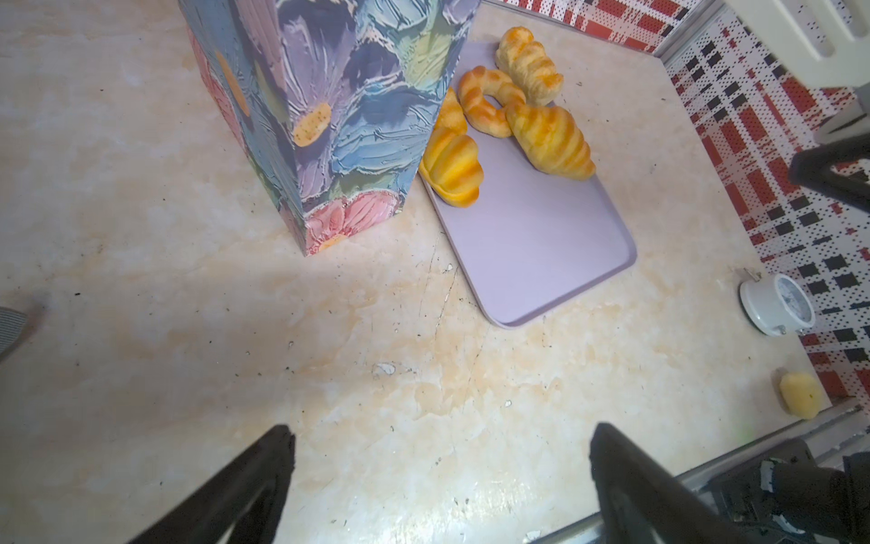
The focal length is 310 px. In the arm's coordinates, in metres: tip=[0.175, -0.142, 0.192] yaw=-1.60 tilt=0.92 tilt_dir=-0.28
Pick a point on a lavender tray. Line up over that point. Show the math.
Lavender tray: at (542, 240)
Going straight down, the gripper lands at: (368, 425)
Offset right in the picture ≈ 0.197 m
Offset up in the picture ≈ 0.194 m
Picture right, in the arm's axes = (cos(yaw), sin(yaw)) = (cos(-1.60), sin(-1.60)) = (-0.029, -1.000)
Picture up, in the arm's axes = (-sin(yaw), cos(yaw)) = (1.000, -0.029)
Move = offset right × picture right + offset up × picture up = 0.197 × (-0.029, -1.000) + 0.194 × (1.000, -0.029) = (0.188, -0.203) m
Goal = tip + move = (0.175, -0.142) + (0.188, -0.203) = (0.363, -0.345) m
Length of the move = √(0.188² + (-0.203)²) = 0.277 m
Lined up before moving (within 0.02 m)? 0.277 ≥ 0.02, so no
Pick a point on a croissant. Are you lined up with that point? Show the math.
Croissant: at (545, 129)
Going straight down, the gripper lands at: (368, 425)
Offset right in the picture ≈ 0.182 m
Offset up in the picture ≈ 0.310 m
Picture right, in the arm's axes = (cos(yaw), sin(yaw)) = (cos(-1.60), sin(-1.60)) = (-0.029, -1.000)
Picture up, in the arm's axes = (-sin(yaw), cos(yaw)) = (1.000, -0.029)
Move = offset right × picture right + offset up × picture up = 0.182 × (-0.029, -1.000) + 0.310 × (1.000, -0.029) = (0.305, -0.191) m
Goal = tip + move = (0.175, -0.142) + (0.305, -0.191) = (0.480, -0.333) m
Length of the move = √(0.305² + (-0.191)²) = 0.360 m
Lined up (within 0.02 m)? 0.360 ≥ 0.02, so no
